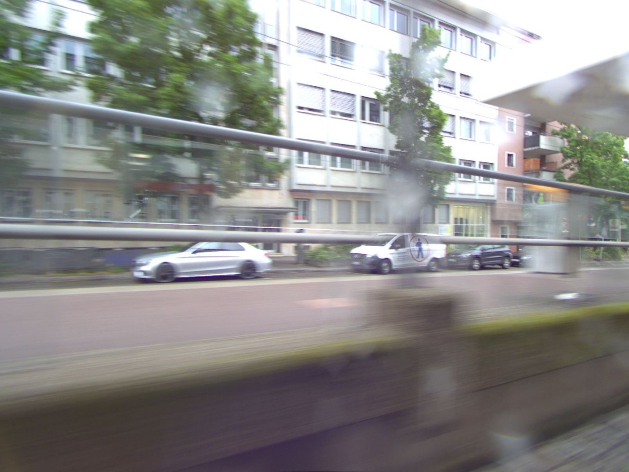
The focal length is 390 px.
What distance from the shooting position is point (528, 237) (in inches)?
121

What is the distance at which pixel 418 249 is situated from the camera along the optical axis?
7.03ft

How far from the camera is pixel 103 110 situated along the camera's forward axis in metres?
1.44

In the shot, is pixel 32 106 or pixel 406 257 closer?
pixel 32 106

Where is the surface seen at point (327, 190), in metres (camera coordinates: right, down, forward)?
(0.83, -2.72, 24.08)

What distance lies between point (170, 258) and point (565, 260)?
38.5 feet

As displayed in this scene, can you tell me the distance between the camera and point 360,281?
12.7ft

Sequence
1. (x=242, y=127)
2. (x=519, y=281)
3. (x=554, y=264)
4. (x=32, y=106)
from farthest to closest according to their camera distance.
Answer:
(x=519, y=281) > (x=554, y=264) > (x=242, y=127) > (x=32, y=106)

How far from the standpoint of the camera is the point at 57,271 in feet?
44.0

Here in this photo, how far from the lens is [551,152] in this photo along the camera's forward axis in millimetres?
34918

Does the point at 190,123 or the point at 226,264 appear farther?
the point at 226,264

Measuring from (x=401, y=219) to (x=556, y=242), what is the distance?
1683 mm

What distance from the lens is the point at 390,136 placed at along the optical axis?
6.87 ft

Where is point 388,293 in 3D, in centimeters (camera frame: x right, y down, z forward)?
(65, 48, 338)

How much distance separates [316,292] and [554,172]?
32555mm

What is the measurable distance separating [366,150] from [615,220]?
5010 cm

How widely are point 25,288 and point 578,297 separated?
14.3ft

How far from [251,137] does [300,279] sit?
2.39 meters

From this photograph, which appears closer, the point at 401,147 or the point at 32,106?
the point at 32,106

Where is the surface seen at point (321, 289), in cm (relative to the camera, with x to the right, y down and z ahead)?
(6, 44, 333)

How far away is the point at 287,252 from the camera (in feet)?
74.7

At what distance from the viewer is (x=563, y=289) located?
335 cm

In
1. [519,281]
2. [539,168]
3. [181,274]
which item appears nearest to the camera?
[519,281]
